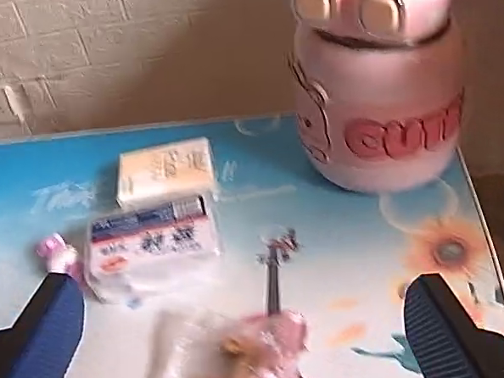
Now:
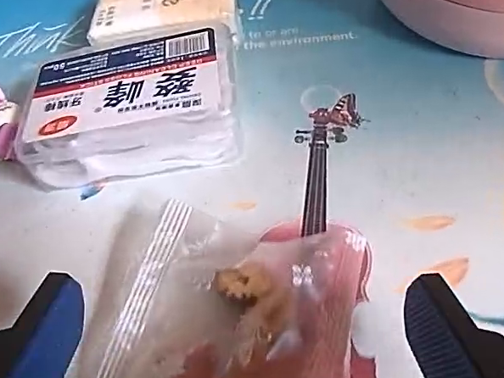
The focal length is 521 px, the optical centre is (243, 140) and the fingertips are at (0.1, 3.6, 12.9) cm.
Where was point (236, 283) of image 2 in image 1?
[232, 345]
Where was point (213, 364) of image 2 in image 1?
out of view
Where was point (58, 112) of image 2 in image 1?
[111, 255]
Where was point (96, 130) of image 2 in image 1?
[138, 266]
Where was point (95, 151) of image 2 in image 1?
[139, 279]
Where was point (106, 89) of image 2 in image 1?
[140, 239]
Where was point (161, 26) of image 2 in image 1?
[167, 193]
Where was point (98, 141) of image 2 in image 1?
[140, 273]
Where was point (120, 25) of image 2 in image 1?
[139, 192]
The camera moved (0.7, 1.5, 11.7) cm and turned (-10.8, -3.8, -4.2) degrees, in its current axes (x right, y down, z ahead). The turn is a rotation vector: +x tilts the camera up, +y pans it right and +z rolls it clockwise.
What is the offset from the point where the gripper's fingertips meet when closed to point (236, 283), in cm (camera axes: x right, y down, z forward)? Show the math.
Same point in image 1: (232, 345)
Lens distortion: too large to triangulate
Depth ≈ 13.9 cm
Right of the camera = (x - centre x) × depth / focal length = (236 - 243) × 13.9 / 521 = -0.2 cm
Down from the camera = (y - centre y) × depth / focal length = (283 - 140) × 13.9 / 521 = 3.8 cm
Offset = (right, down, depth) - fingertips = (-0.2, 3.8, 13.9) - (0.1, 3.6, 12.9) = (-0.3, 0.2, 1.0) cm
Between the fingers? maybe
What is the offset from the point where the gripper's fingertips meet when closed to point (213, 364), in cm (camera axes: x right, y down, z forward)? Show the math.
Same point in image 1: out of view, so can't triangulate
Depth ≈ 13.1 cm
Right of the camera ≈ -0.8 cm
Down from the camera ≈ 6.1 cm
Offset = (right, down, depth) - fingertips = (-0.8, 6.1, 13.1) - (0.1, 3.6, 12.9) = (-0.9, 2.5, 0.2) cm
Between the fingers? no
